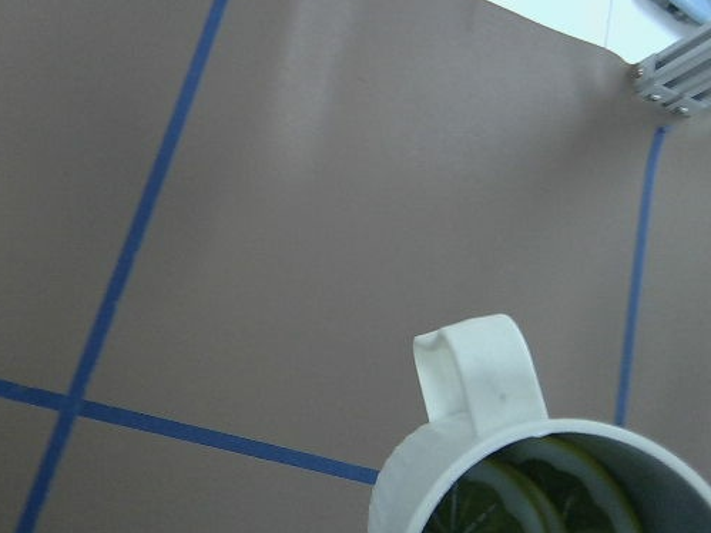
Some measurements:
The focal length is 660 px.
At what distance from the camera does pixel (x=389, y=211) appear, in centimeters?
50.2 cm.
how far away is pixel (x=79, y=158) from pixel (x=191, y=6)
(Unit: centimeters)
14.2 cm.
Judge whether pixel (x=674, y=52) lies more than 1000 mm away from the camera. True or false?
False.
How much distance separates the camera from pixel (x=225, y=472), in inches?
16.9 in.
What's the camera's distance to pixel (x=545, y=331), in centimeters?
52.9 cm.
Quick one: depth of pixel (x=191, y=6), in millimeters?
478 mm.
